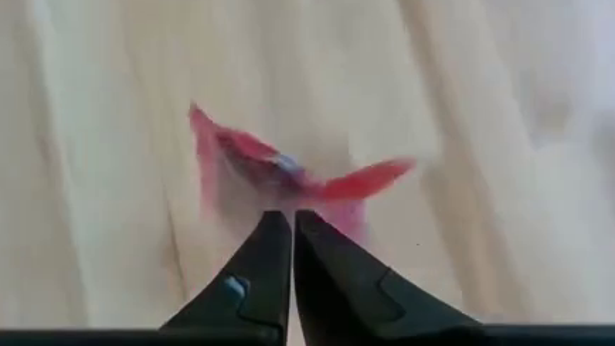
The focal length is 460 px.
Along the viewing direction, how far away is the small red shiny wrapped candy near (272, 163)? Reply in plain English.
=> The z-distance from the camera to the small red shiny wrapped candy near (272, 163) is 8.2 in.
depth of pixel (21, 4)
Reply in plain English.
=> By my estimate, pixel (21, 4) is 8.1 in from the camera.
Does the gap between the lens and pixel (163, 4) exceed 10 in? (yes/no)
=> No.
What's the spatial distance between pixel (557, 53) and the small red shiny wrapped candy near (272, 163)? Reply in plain English.
=> The estimated distance from the small red shiny wrapped candy near (272, 163) to pixel (557, 53) is 5.6 in.
